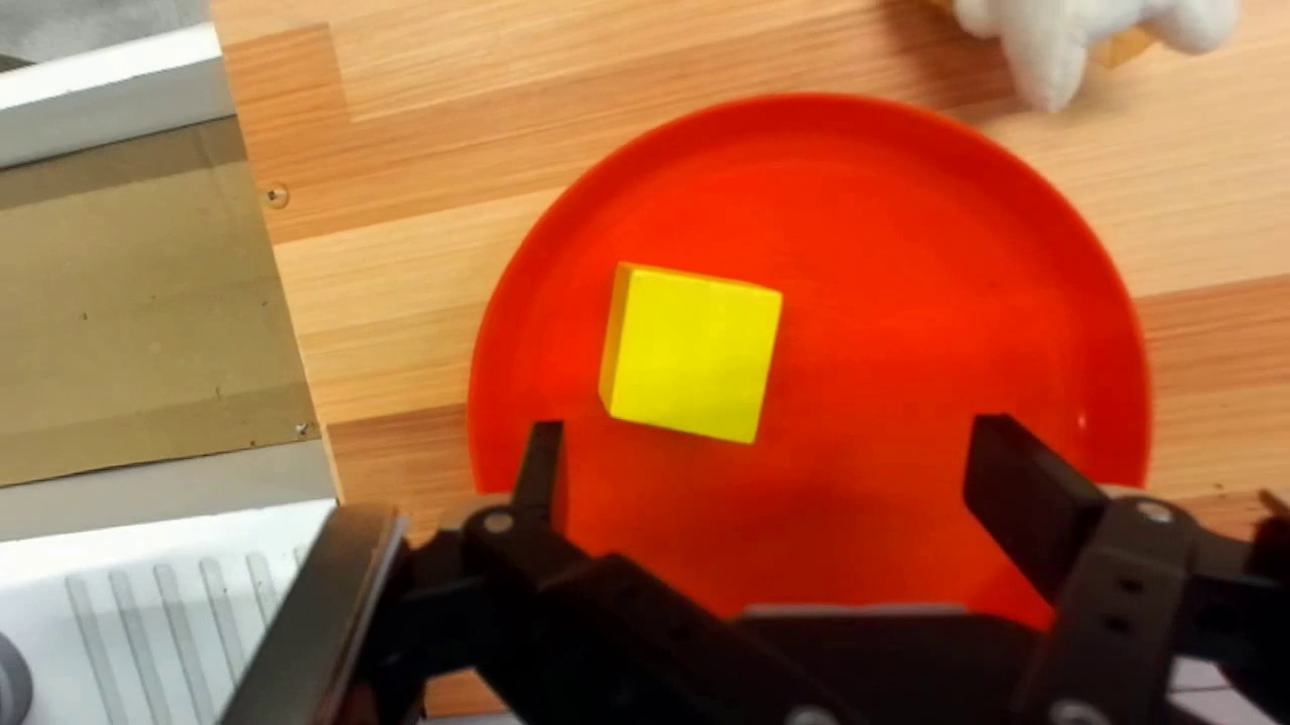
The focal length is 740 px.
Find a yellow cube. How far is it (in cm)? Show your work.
Location: (696, 352)
Edge pixels: (673, 430), (702, 275)
Span in pixels = sqrt((702 - 673)**2 + (430 - 275)**2) = 158 px
True span ~ 4.1 cm
Depth = focal length * true span / span in pixels = 740 * 4.1 / 158 = 19.2 cm
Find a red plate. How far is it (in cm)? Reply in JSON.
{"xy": [906, 301], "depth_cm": 21.4}
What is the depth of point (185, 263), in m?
0.34
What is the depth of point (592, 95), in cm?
21.7
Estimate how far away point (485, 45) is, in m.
0.22
